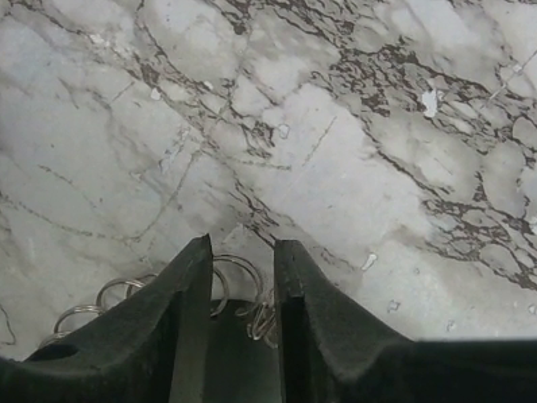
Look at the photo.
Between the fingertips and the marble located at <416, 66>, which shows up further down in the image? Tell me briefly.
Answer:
The fingertips are further down in the image.
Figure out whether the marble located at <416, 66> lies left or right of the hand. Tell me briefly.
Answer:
My answer: right.
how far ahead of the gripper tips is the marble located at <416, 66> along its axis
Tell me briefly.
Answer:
Approximately 2.4 in.
